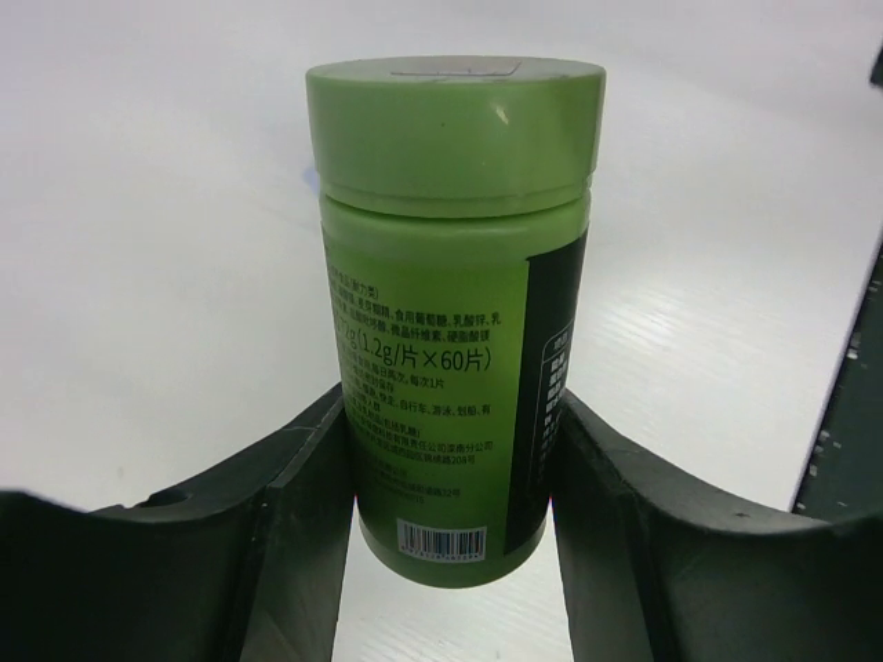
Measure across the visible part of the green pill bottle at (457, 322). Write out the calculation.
Physical span ≈ 4.3 cm
Edges: (334, 322), (573, 322)
Span in pixels = 573 - 334 = 239 px
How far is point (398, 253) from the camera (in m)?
0.080
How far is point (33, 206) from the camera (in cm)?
37.3
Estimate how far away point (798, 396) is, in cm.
32.9
